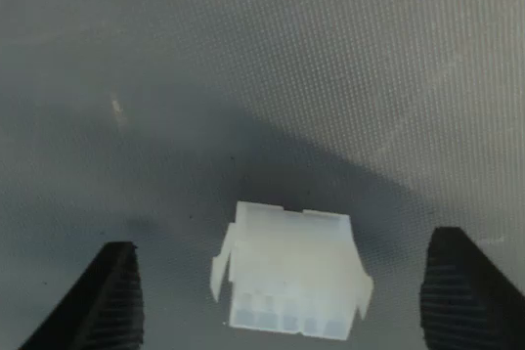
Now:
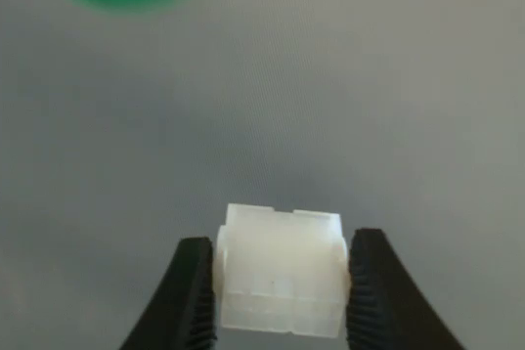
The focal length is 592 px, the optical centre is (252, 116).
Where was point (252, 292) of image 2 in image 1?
moved
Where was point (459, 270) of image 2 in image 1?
out of view
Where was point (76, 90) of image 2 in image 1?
out of view
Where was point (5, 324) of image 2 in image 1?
out of view
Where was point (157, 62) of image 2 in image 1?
out of view
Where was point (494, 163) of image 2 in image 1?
out of view
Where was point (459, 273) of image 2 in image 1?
out of view
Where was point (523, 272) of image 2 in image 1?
out of view
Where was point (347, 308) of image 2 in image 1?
on the gripper
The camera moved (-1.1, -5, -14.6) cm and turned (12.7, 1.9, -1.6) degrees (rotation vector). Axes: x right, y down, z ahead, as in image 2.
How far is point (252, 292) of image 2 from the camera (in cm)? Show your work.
Match in image 1: it moved, so can't triangulate
Depth: about 11.5 cm
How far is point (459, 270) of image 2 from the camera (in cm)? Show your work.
Match in image 1: out of view, so can't triangulate
Depth: about 25.9 cm
